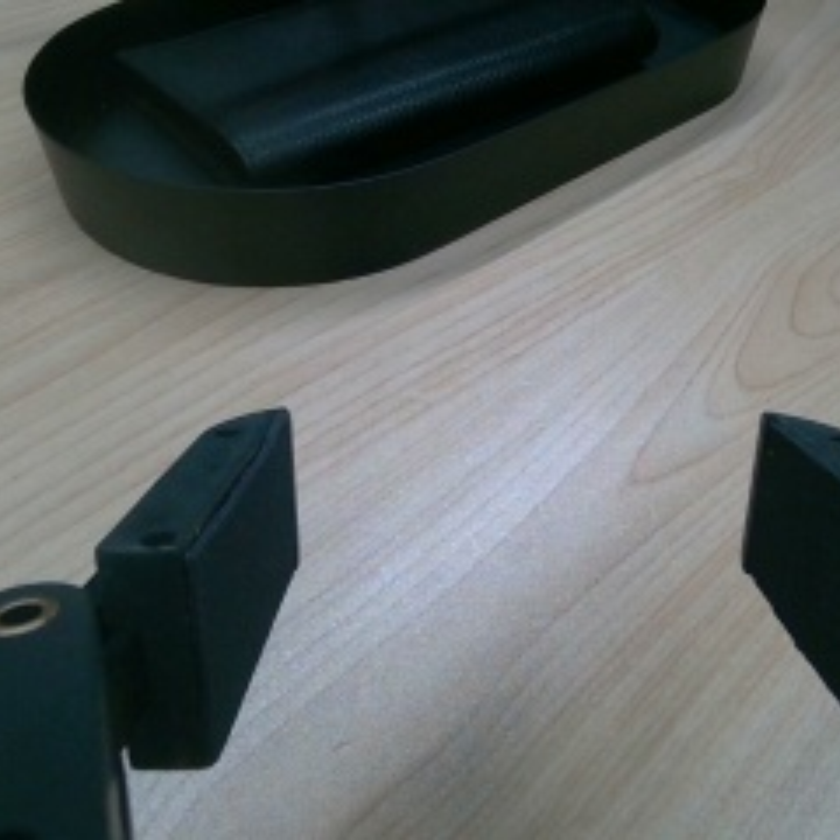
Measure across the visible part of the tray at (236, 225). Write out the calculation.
True size ~ 19.6 cm
Edges: (43, 143), (645, 143)
Size in the image = 645 - 43 = 602 px
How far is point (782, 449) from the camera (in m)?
0.091
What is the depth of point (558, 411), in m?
0.188
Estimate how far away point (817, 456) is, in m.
0.085
